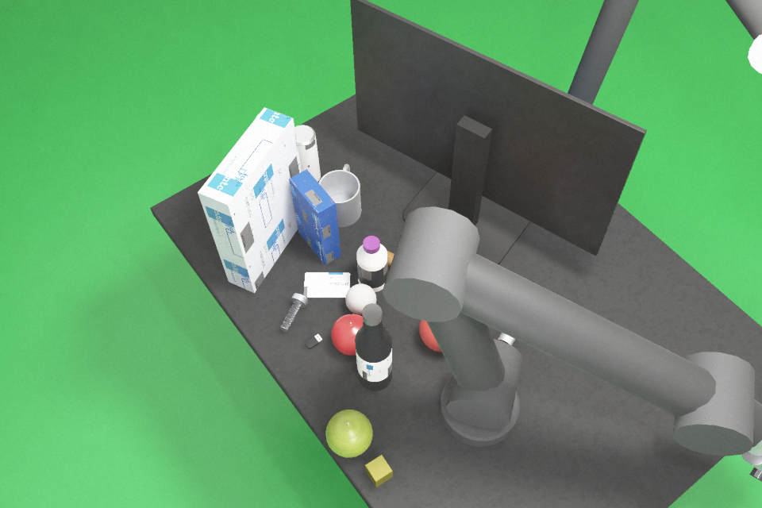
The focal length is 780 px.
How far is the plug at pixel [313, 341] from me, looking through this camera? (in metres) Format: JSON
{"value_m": 1.40}
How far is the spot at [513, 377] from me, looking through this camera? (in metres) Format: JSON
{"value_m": 1.22}
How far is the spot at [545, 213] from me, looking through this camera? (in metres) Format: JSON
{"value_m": 1.39}
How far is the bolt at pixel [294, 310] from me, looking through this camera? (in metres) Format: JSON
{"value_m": 1.42}
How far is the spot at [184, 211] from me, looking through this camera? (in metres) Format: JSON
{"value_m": 1.57}
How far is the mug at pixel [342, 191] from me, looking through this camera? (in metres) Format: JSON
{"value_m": 1.58}
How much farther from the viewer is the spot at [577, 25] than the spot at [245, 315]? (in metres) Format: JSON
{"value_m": 1.44}
